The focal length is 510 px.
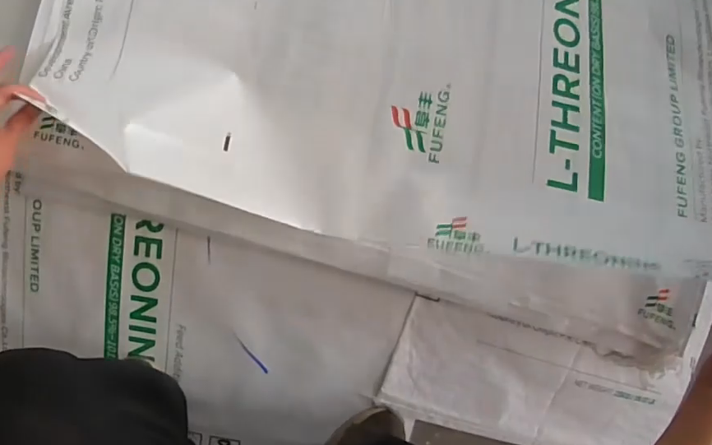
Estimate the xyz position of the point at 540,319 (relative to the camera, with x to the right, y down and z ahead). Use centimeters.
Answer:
(25.3, 12.2, 63.6)

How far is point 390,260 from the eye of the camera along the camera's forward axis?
23.06 inches

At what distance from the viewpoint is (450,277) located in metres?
0.596

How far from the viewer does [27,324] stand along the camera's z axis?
23.52 inches

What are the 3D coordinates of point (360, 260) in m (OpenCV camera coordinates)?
(0.005, 0.043, 0.586)

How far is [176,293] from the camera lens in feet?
2.007

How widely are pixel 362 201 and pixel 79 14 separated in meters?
0.407

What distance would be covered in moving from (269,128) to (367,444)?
1.357 feet

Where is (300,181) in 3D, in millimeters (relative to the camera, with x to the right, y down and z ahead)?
(-62, -46, 565)

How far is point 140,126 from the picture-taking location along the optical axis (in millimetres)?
494

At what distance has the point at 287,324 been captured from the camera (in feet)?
2.045

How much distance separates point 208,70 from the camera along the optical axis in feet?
1.788

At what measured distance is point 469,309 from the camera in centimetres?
64.7

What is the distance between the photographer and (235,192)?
540mm
